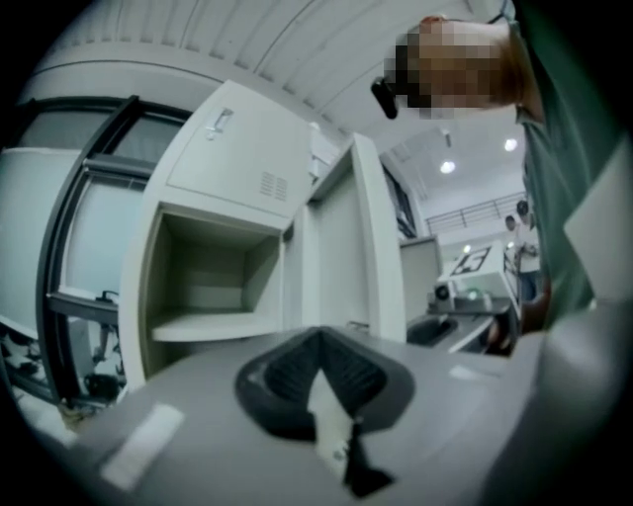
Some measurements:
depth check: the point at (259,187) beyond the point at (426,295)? No
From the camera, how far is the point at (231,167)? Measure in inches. Around 11 inches
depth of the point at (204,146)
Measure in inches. Around 9 inches
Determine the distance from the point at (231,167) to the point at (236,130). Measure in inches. Around 5 inches
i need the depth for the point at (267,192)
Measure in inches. Around 13 inches
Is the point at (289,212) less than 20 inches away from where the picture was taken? Yes
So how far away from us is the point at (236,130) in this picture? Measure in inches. Around 11 inches
